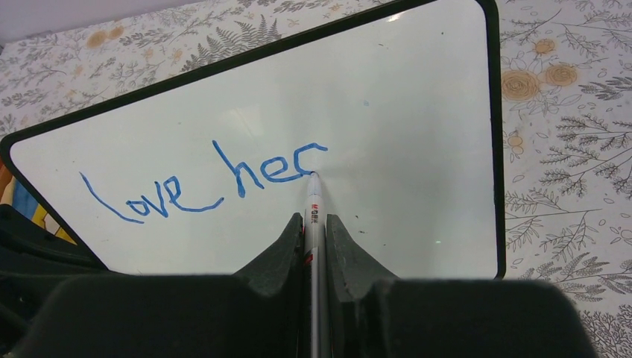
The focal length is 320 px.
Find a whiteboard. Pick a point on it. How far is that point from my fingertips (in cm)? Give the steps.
Where the fingertips would meet: pixel (317, 222), depth ≈ 14.9 cm
Whiteboard: pixel (361, 107), depth ≈ 17.2 cm
Ahead = object depth − fingertip depth = 17.2 − 14.9 = 2.3 cm
Right of the fingertips ≈ 2.3 cm
Down from the fingertips ≈ -5.8 cm
Total distance = √(ahead² + right² + down²) = √(2.3² + 2.3² + (-5.8)²) = 6.6 cm
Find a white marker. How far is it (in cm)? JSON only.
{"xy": [314, 328], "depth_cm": 9.3}
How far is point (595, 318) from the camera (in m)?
0.243
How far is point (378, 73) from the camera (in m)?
0.162
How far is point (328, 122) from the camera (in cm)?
17.7
